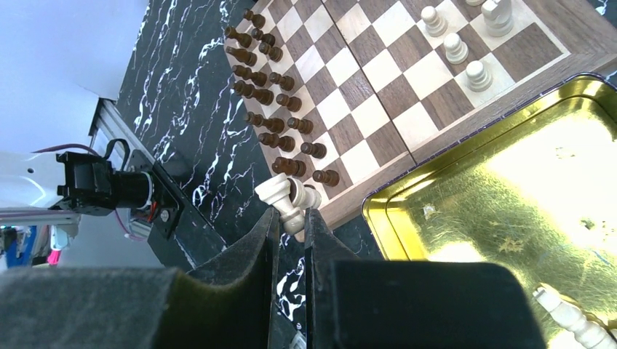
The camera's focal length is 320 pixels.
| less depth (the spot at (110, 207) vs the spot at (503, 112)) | The spot at (503, 112). |
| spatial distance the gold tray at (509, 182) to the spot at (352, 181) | 124 mm. |
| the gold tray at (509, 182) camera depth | 234 mm. |
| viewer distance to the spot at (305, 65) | 334 mm. |
